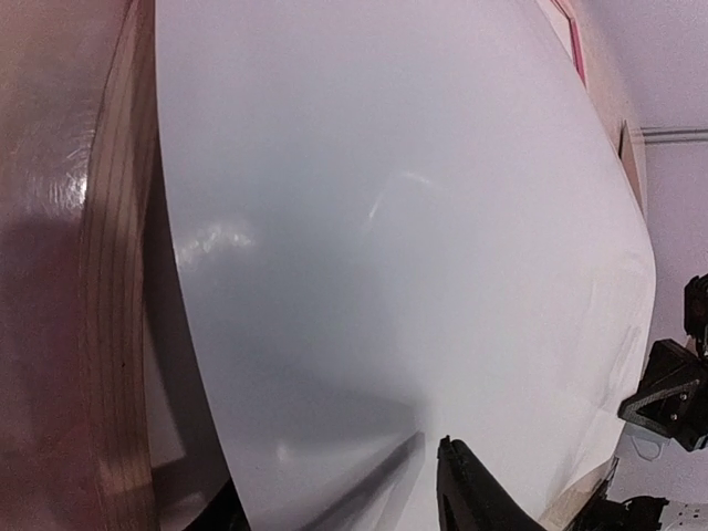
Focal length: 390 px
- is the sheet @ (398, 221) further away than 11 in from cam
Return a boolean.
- false
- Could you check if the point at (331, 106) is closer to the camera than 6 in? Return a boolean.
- true
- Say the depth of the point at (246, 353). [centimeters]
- 8.8 cm
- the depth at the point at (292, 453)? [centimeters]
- 9.0 cm
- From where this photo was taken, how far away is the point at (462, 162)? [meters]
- 0.133 m
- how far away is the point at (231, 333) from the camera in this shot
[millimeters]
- 87 mm
